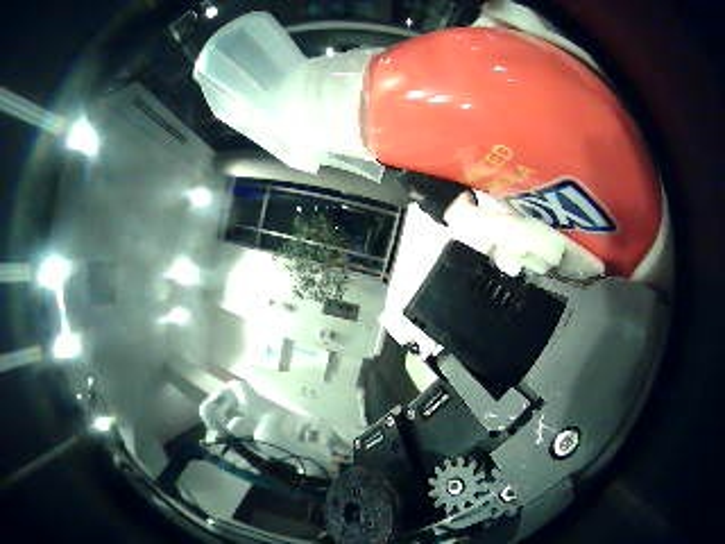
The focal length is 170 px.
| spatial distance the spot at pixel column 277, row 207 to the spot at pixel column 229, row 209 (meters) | 1.17 |
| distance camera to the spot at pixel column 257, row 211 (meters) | 3.47 |
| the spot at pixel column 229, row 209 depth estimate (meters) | 3.25 |
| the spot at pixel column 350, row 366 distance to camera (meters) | 3.63 |
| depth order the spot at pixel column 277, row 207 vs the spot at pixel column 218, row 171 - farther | spot at pixel column 277, row 207 |
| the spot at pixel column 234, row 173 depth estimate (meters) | 2.48 |
